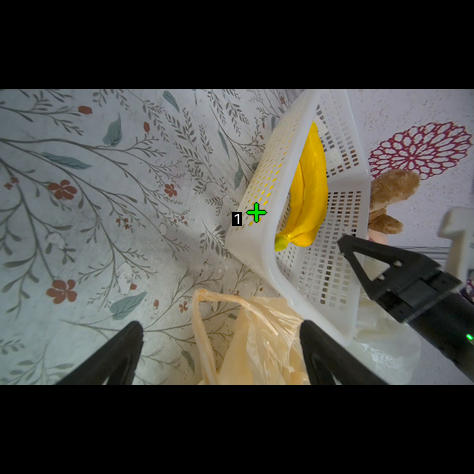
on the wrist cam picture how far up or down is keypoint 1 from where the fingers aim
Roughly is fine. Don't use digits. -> up thirty-one millimetres
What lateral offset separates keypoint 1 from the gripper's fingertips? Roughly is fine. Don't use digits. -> right thirty-two millimetres
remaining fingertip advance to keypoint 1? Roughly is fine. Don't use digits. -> one hundred millimetres
